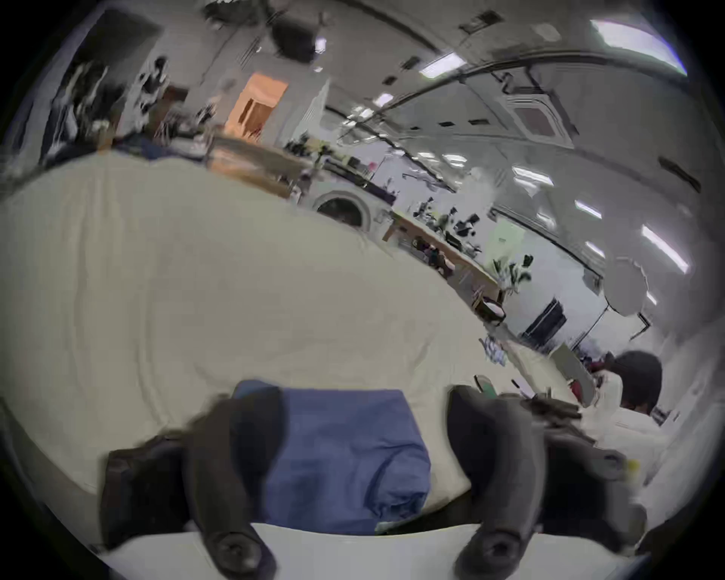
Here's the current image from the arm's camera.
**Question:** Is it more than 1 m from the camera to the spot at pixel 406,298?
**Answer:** Nope.

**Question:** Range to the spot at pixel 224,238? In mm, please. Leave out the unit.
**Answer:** 397

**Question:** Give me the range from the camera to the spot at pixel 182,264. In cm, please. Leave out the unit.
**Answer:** 27.2

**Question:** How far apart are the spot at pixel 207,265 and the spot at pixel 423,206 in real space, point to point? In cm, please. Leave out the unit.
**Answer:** 698.9

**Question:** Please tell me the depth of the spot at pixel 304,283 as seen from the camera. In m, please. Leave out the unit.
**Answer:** 0.442

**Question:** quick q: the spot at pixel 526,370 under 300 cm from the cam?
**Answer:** Yep.

